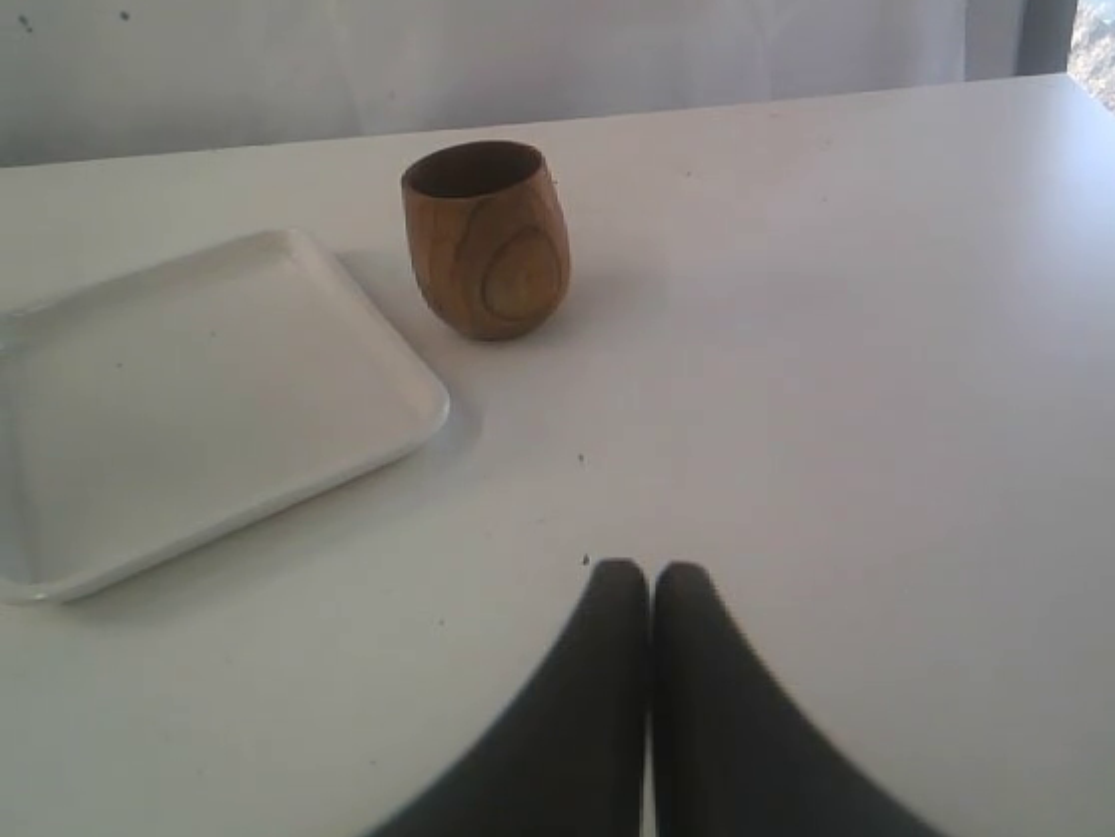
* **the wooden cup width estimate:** 8 cm.
